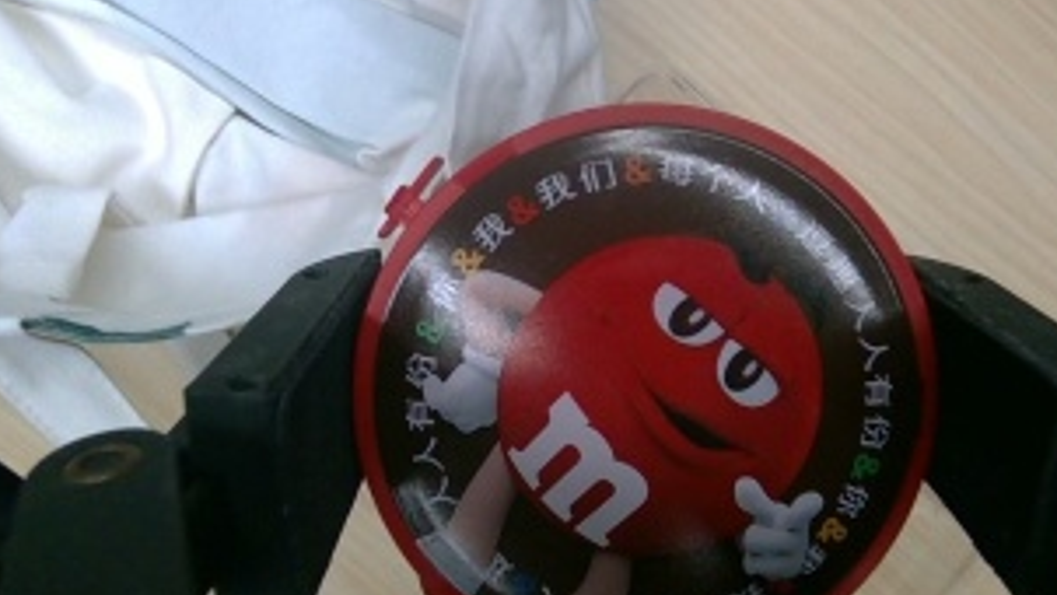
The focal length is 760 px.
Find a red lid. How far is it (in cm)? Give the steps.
Position in the image: (649, 351)
Opposite edges: (358, 386), (932, 386)
Span in the image = 932 - 358 = 574 px
Real span ≈ 5.3 cm
Depth = focal length × real span / span in the image = 760 × 5.3 / 574 = 7.0 cm
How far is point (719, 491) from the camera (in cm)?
6.9
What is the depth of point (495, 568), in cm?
7.1
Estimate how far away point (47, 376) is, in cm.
22.0
